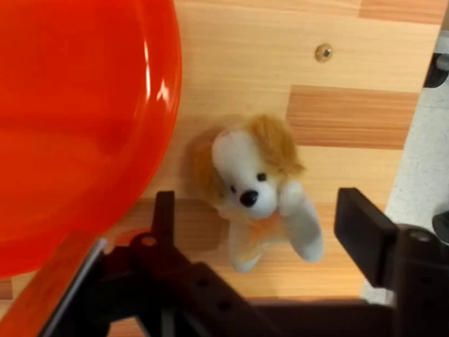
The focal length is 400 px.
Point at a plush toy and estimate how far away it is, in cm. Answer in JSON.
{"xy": [243, 172], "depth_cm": 17.5}
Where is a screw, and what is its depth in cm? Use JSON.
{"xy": [324, 52], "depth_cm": 17.5}
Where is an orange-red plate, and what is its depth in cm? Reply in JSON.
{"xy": [4, 106], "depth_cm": 16.9}
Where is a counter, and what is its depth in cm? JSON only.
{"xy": [236, 39], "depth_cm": 16.9}
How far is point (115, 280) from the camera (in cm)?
11.3
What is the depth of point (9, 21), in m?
0.158
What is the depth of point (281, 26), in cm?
16.9
